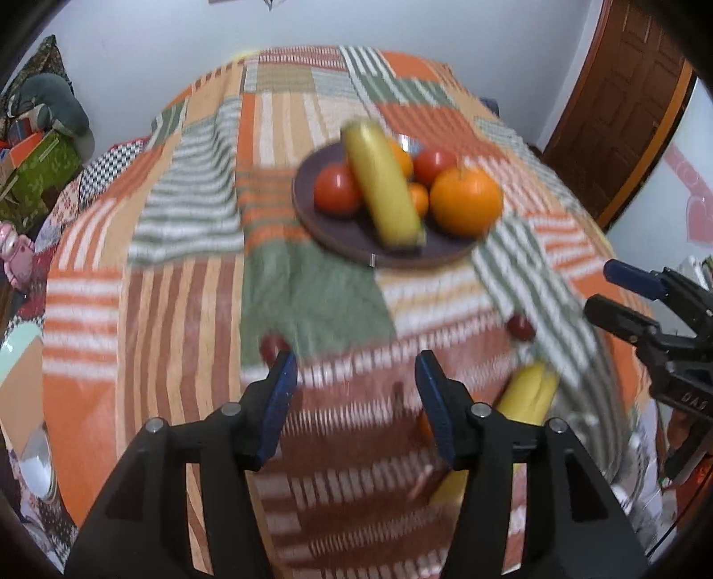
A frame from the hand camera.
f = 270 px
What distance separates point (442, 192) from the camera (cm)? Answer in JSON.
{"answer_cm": 20.9}
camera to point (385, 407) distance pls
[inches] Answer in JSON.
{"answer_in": 6.1}
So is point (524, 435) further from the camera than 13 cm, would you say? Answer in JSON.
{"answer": false}
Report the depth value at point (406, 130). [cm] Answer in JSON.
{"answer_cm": 35.1}
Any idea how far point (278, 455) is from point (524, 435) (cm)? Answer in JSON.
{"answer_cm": 12.6}
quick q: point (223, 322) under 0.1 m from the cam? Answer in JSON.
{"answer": false}
